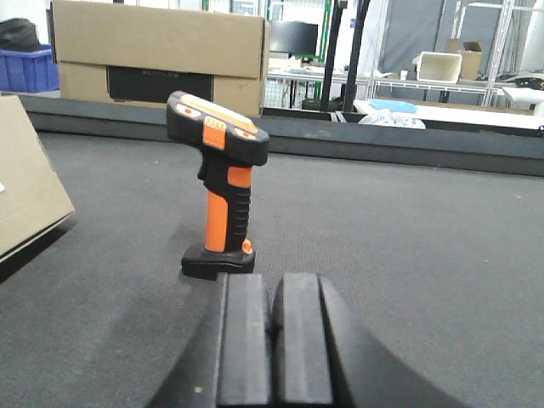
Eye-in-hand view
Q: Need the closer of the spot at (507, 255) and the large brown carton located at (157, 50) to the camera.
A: the spot at (507, 255)
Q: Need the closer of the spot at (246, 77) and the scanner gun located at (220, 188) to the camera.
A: the scanner gun located at (220, 188)
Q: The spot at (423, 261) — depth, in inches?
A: about 20.3 inches
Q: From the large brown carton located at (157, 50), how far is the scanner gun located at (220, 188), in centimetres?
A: about 64.7 centimetres
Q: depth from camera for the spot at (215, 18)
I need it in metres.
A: about 0.923 metres
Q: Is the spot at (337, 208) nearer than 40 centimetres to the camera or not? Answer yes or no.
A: no
